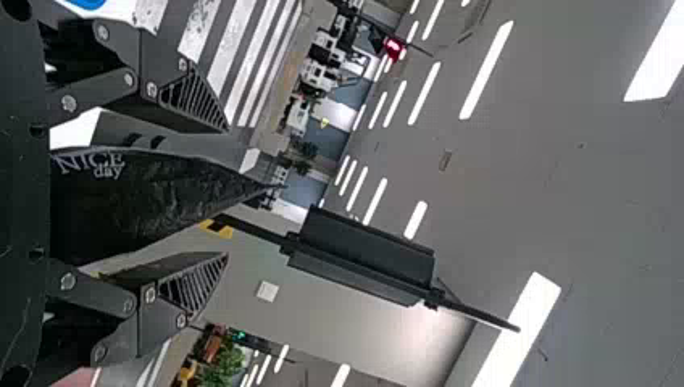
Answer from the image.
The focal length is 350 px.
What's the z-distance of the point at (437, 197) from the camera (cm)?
Approx. 403.7 cm.
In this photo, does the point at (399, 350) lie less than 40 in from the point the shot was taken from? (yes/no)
No.
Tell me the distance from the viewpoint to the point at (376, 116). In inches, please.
Approx. 395.9 in.
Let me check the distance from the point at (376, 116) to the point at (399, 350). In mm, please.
Approx. 8285 mm.
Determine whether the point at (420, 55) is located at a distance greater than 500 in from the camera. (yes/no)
No.
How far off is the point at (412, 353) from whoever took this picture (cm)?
Approx. 248.4 cm.
